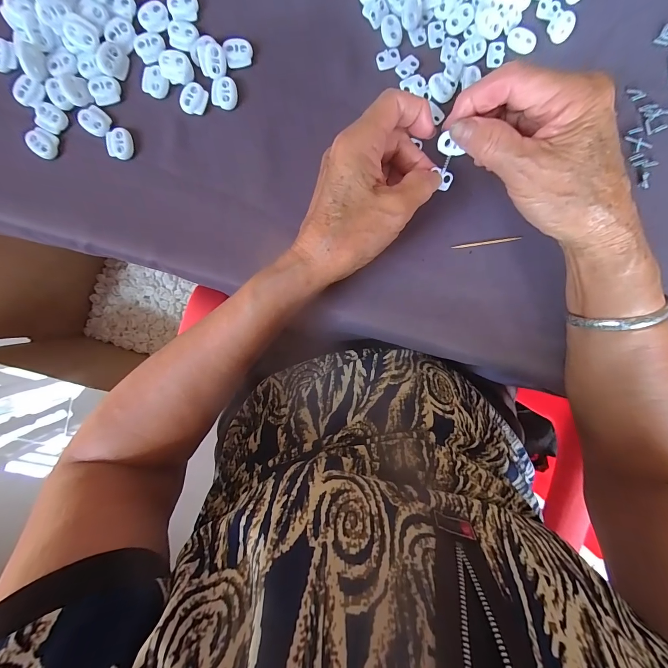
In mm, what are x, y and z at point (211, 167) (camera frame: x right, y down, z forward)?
(-97, -132, 254)

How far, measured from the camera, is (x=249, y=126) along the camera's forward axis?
0.252 meters

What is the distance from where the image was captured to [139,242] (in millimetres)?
259

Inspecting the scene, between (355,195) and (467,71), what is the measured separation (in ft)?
0.545

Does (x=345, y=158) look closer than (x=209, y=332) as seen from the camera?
Yes

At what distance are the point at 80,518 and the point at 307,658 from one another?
14.6 cm

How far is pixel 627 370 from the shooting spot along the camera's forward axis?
22.8cm

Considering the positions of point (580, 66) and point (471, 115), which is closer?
point (471, 115)

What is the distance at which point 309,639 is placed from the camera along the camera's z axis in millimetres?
127

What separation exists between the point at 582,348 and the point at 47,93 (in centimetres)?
45.6

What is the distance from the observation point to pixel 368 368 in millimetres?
292

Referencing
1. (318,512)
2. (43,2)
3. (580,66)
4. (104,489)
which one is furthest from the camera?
(580,66)

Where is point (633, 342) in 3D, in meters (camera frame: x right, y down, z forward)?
(0.208, 0.006, 0.221)

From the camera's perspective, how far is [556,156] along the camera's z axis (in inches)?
7.21

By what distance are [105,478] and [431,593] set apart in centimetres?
20.2

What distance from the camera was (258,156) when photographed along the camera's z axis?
0.255m

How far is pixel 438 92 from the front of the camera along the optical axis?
0.255 m

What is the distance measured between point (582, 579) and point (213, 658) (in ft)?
0.645

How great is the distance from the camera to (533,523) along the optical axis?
0.695 ft

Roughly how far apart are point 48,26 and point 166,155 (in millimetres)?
111

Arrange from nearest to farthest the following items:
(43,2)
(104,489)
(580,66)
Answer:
(104,489) → (43,2) → (580,66)

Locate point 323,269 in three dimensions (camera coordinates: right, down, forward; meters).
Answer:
(-0.007, -0.041, 0.201)
